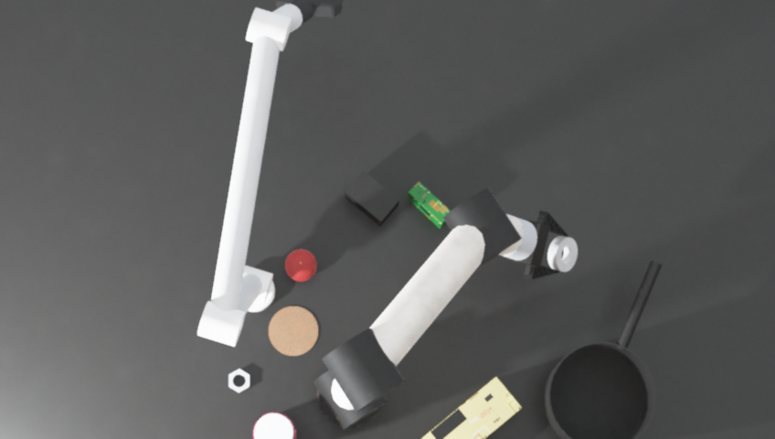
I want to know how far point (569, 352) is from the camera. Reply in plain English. Maybe 374 cm.
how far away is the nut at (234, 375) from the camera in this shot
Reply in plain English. I'd estimate 381 cm.
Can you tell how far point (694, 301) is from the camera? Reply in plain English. Roughly 387 cm from the viewpoint.
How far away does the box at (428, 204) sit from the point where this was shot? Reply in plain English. Looks like 382 cm.
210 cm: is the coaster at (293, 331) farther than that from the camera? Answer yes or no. yes
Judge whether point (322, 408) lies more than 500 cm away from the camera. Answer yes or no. no
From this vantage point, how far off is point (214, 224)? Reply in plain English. Looks like 387 cm.
